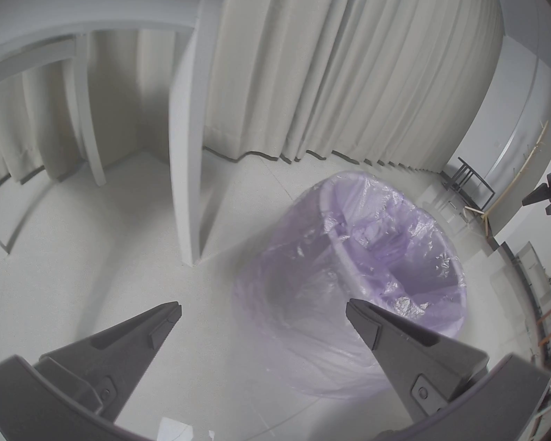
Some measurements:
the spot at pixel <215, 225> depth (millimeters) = 408
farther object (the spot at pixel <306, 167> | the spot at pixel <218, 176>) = spot at pixel <306, 167>
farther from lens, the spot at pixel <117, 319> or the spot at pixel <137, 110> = spot at pixel <137, 110>
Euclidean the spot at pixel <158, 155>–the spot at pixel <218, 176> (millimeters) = 209
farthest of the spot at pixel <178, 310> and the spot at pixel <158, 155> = spot at pixel <158, 155>
